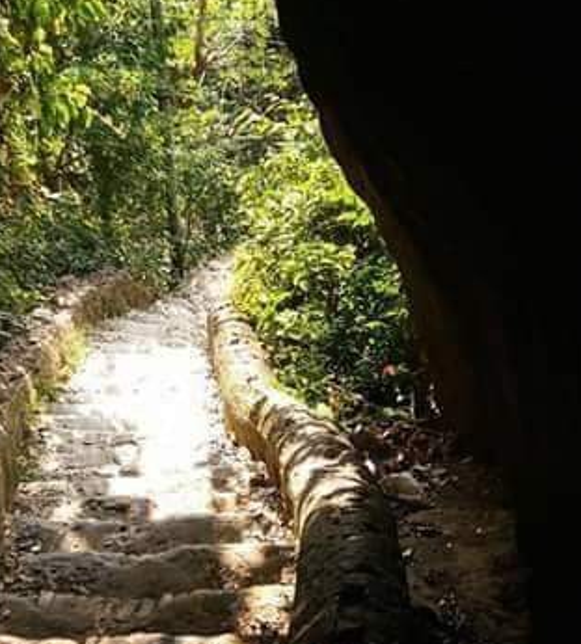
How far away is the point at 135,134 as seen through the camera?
618 inches

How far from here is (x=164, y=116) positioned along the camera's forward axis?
1671 cm

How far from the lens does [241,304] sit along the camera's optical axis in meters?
10.9

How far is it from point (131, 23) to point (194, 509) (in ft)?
38.4

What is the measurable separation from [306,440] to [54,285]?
6830 millimetres

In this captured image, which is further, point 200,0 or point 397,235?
point 200,0

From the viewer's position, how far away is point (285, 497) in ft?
19.6

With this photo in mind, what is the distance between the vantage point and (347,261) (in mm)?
8734

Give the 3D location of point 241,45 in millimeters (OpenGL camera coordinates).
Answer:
(-862, 4801, -18877)

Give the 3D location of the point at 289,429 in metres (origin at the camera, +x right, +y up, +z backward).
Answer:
(-0.01, -0.62, -6.31)

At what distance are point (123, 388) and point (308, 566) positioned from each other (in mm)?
6170

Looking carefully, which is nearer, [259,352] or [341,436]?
[341,436]

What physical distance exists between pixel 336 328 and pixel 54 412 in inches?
91.7

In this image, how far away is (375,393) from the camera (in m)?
7.36

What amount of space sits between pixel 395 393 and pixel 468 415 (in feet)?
4.91

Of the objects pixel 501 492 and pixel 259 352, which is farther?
pixel 259 352

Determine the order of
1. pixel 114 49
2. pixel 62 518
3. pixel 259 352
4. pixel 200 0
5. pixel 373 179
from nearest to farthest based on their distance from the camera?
pixel 373 179
pixel 62 518
pixel 259 352
pixel 114 49
pixel 200 0

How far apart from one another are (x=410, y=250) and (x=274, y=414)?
2.12m

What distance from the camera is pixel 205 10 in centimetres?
2256

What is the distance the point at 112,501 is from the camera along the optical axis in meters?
6.60

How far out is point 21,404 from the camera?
745 centimetres

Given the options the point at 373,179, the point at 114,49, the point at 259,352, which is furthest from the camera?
the point at 114,49

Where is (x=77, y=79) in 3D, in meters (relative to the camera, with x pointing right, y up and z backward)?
(-2.62, 2.98, -13.24)
